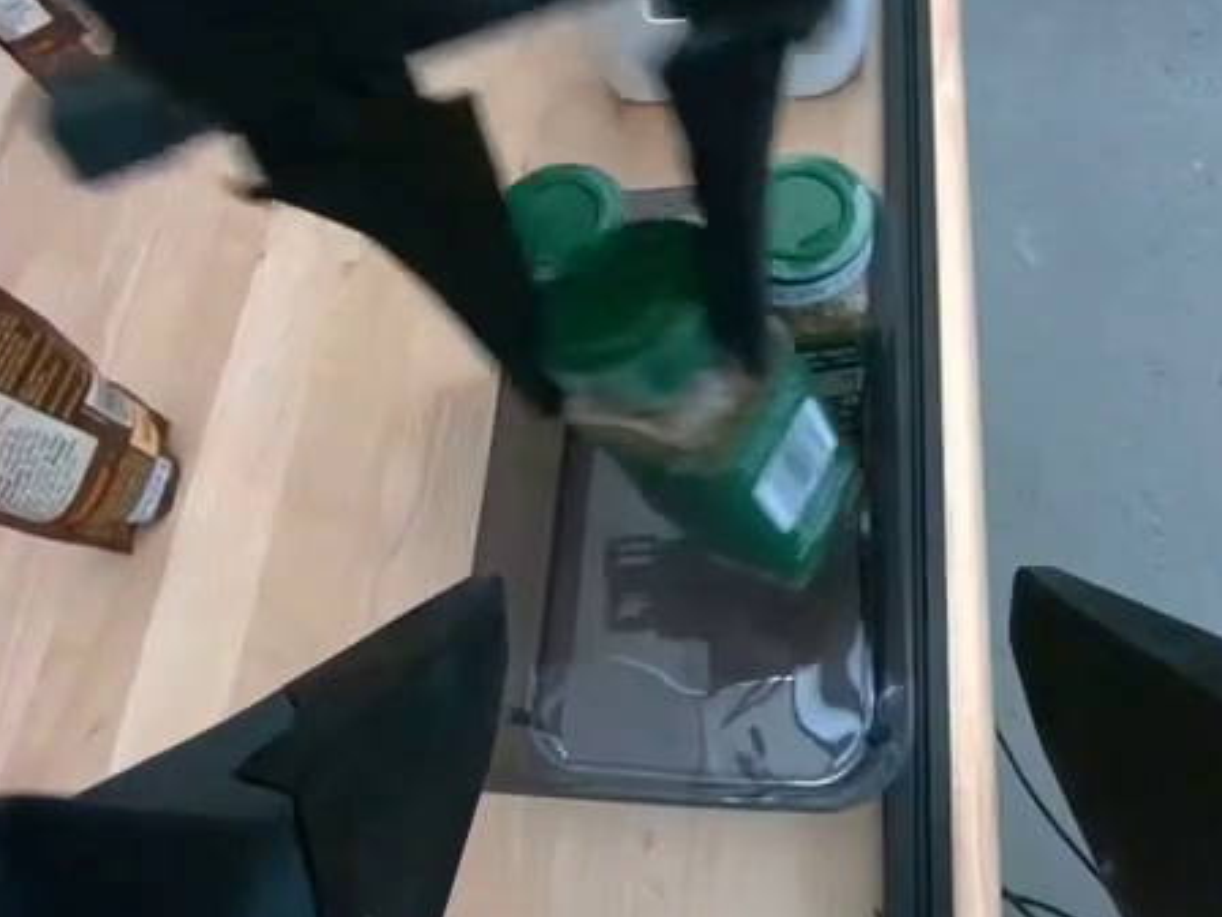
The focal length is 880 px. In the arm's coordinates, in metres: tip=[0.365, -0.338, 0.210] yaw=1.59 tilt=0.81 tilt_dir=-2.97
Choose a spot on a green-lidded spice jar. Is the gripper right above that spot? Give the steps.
Green-lidded spice jar: at (706, 414)
Spot straight below the gripper: (793, 783)
Offset right in the picture ≈ -0.012 m
Offset up in the picture ≈ 0.060 m
Picture right, in the arm's axes = (cos(yaw), sin(yaw)) = (cos(1.59), sin(1.59)) = (-0.019, 1.000)
Picture up, in the arm's axes = (-sin(yaw), cos(yaw)) = (-1.000, -0.019)
Move = offset right × picture right + offset up × picture up = -0.012 × (-0.019, 1.000) + 0.060 × (-1.000, -0.019) = (-0.060, -0.013) m
New position = tip + move = (0.365, -0.338) + (-0.060, -0.013) = (0.305, -0.351) m
Length of the move = √((-0.060)² + (-0.013)²) = 0.061 m
Lined up (within 0.02 m)? 0.061 ≥ 0.02, so no
